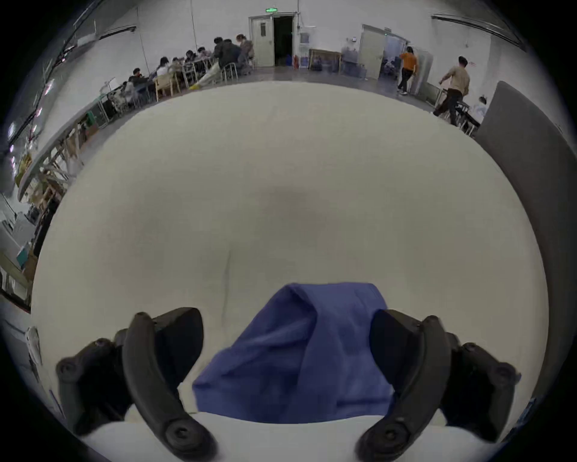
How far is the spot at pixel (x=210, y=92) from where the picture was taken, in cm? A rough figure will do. 47 cm.
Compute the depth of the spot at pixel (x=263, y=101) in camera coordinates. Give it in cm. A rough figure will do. 36 cm.
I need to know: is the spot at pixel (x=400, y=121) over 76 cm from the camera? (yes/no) No.
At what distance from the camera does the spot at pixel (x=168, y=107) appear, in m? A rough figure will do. 0.45 m.
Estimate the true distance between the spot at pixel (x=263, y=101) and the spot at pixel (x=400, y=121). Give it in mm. 384 mm.
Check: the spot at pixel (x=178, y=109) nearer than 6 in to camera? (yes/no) No.
